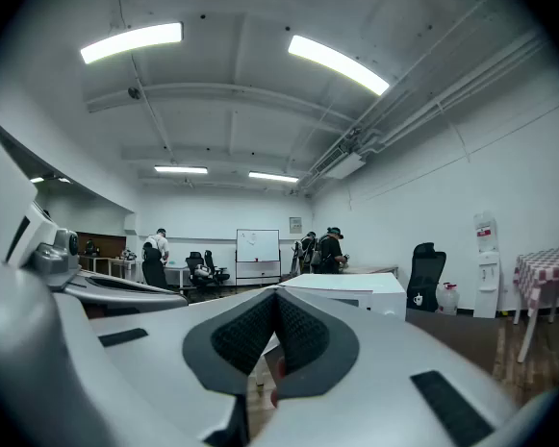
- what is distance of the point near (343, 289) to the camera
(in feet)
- About 1.4 feet from the camera.
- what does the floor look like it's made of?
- Wood or wood-look planks
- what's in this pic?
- A wide-angle view past a grey and black gripper into a bright room with a whiteboard, office chairs, a water dispenser, a table with a checked cloth and a few people standing around.
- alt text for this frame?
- Fisheye wrist-camera view of a white-walled workroom with gripper jaws in the foreground and people working in the back.
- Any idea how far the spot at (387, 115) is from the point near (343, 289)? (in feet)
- Close to 10.1 feet.
